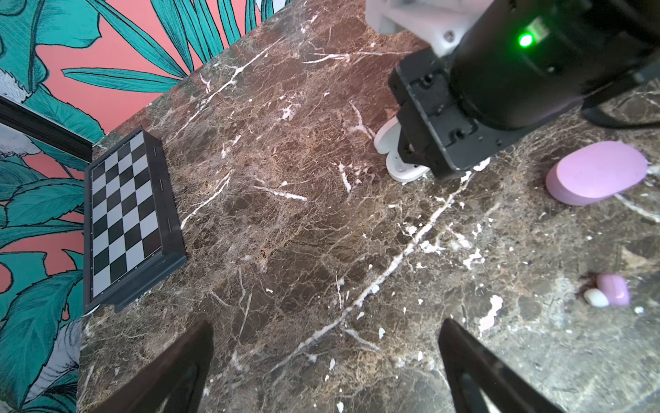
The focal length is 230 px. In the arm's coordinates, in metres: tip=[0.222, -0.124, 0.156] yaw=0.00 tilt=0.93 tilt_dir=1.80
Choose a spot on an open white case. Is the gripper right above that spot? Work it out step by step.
Open white case: at (401, 171)
Spot straight below the gripper: (366, 321)
Offset right in the picture ~ 0.052 m
Offset up in the picture ~ 0.134 m
Picture right, in the arm's axes = (cos(yaw), sin(yaw)) = (cos(0.00), sin(0.00)) = (1.000, 0.000)
Picture up, in the arm's axes = (-sin(yaw), cos(yaw)) = (0.000, 1.000)
Move = offset right * picture right + offset up * picture up = 0.052 * (1.000, 0.000) + 0.134 * (0.000, 1.000) = (0.052, 0.134) m
Target = tip + move = (0.222, -0.124) + (0.052, 0.134) = (0.274, 0.010) m
Length of the move = sqrt(0.052**2 + 0.134**2) = 0.144 m
Lined up (within 0.02 m)? 0.144 >= 0.02, so no
